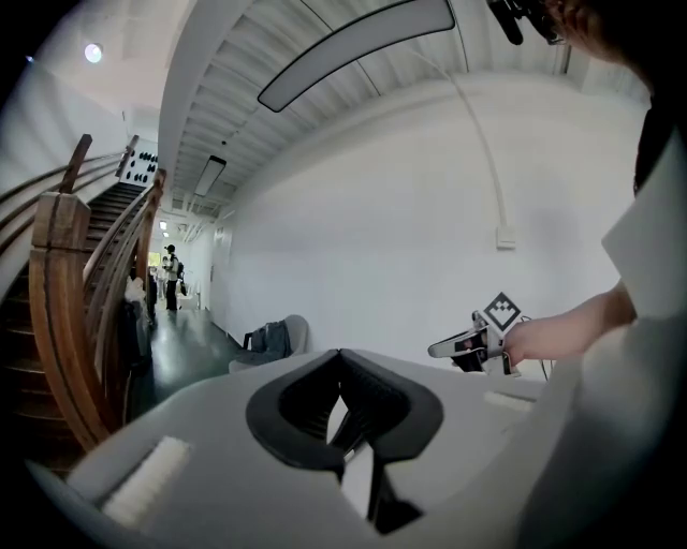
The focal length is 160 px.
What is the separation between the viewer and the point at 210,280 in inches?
103.91

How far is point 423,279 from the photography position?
2.358ft

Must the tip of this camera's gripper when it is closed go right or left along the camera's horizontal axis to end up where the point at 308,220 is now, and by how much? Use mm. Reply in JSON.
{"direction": "left", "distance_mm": 264}

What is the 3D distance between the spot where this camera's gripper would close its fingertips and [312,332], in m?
1.076

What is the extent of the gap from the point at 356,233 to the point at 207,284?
4.082 metres

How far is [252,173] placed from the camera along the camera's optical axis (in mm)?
1985

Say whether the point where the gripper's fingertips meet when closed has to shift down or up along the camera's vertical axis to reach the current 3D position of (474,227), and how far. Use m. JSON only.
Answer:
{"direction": "up", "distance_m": 0.256}

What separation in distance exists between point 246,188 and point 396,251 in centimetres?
240.1

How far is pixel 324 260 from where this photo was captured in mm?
1069

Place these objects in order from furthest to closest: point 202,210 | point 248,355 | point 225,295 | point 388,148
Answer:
point 202,210 → point 225,295 → point 248,355 → point 388,148

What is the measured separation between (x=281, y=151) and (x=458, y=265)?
206.6 centimetres

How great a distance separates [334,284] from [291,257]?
1.592 ft

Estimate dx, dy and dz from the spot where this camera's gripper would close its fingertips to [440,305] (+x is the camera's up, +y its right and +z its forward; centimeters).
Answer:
(-9.4, 44.0, 55.6)

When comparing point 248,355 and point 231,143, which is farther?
point 231,143

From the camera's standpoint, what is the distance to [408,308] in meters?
0.749

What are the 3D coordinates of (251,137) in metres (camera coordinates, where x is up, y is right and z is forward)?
(1.473, -0.982, 1.316)

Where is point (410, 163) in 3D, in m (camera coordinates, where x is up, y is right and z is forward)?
(0.614, 0.382, 0.766)

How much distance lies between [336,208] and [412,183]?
0.502m

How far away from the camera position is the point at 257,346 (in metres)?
1.105

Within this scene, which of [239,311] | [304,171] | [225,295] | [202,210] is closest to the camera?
[304,171]

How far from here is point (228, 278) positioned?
82.73 inches

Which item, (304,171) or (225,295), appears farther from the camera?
(225,295)

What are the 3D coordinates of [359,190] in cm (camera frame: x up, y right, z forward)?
(52.0, 10.6, 94.8)

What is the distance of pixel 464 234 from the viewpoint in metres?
0.620

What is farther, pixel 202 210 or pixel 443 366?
pixel 202 210

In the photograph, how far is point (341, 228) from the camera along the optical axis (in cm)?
100.5

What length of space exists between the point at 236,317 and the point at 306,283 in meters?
1.432
